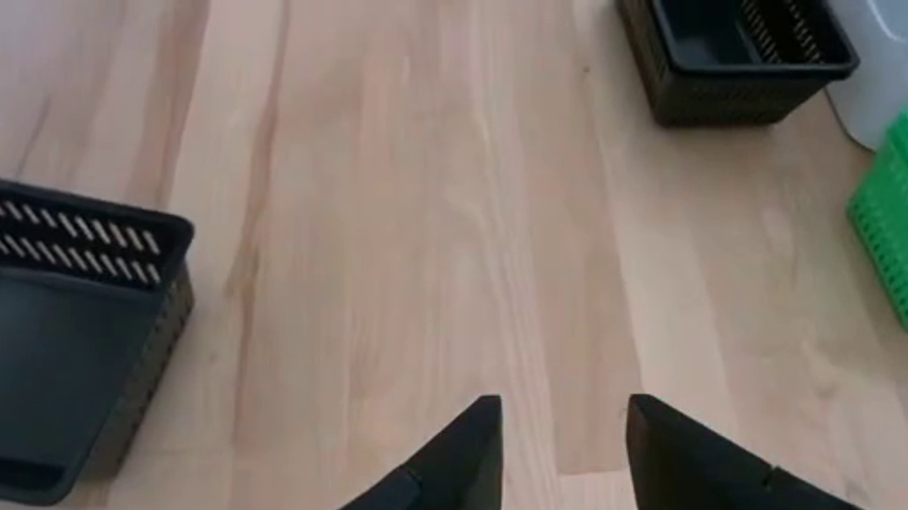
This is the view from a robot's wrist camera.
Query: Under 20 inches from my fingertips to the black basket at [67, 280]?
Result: yes
